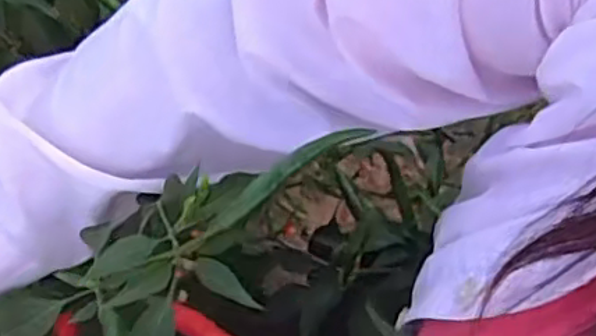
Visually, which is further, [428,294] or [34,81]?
[34,81]

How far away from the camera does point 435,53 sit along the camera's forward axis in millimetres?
292

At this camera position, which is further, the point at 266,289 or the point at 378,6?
the point at 266,289

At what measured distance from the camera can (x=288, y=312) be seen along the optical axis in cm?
45.8

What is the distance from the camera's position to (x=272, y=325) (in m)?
0.453

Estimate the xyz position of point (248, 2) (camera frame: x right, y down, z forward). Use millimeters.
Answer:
(-20, -67, 316)

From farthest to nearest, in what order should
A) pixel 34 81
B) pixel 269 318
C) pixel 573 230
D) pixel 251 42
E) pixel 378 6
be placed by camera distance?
pixel 269 318 → pixel 34 81 → pixel 251 42 → pixel 378 6 → pixel 573 230

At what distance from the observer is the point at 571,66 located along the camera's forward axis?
23.6 cm

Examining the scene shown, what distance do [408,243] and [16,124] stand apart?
0.233 meters

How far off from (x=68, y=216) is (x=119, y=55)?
8.5cm

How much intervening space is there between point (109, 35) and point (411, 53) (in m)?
0.146

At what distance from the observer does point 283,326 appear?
0.453 m

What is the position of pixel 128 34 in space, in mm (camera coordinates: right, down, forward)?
(-77, -60, 351)

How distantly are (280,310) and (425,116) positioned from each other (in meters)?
0.187

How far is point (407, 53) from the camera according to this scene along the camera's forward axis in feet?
0.966

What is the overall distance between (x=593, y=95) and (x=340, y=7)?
100 millimetres

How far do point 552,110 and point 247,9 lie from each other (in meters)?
0.127

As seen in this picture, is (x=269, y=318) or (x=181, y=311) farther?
(x=269, y=318)

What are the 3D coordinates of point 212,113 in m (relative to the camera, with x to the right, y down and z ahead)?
(-0.038, -0.024, 0.343)

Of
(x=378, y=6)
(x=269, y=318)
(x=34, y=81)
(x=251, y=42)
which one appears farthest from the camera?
(x=269, y=318)

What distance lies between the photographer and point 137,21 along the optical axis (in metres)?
0.349

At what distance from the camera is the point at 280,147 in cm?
34.8

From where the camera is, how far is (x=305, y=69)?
32.6 cm
